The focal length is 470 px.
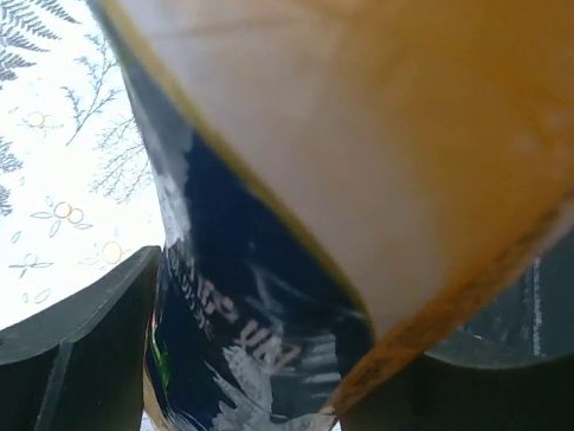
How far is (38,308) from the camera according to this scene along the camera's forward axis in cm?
22.7

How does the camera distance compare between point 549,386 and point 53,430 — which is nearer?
point 549,386

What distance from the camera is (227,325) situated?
80 mm

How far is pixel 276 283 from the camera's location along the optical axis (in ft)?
0.232

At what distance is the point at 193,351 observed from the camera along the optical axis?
91 mm

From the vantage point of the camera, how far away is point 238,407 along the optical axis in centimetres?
9.3

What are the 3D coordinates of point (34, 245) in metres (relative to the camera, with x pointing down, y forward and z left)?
(0.016, 0.237, 0.135)

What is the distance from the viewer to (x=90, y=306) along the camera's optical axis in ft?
0.306

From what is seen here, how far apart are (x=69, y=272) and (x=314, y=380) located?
19.5cm

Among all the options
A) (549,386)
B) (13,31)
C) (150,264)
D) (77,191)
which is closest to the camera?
(549,386)

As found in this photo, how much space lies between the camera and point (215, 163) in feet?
0.201

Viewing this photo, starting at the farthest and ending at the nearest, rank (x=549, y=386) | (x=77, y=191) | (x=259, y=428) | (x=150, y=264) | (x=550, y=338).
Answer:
(x=550, y=338)
(x=77, y=191)
(x=150, y=264)
(x=259, y=428)
(x=549, y=386)

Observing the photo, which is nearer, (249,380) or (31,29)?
(249,380)

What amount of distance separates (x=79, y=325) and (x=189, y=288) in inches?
0.89

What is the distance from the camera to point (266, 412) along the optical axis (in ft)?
0.301

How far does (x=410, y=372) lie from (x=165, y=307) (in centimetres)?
4.9

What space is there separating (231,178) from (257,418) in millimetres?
56

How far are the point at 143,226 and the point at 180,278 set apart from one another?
18.6cm

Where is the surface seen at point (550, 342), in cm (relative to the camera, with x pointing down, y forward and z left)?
(8.2, 31.6, -17.0)

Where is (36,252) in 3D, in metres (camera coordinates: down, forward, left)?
(0.020, 0.236, 0.134)

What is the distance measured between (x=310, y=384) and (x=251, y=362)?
0.012 meters

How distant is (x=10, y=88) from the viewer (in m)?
0.263
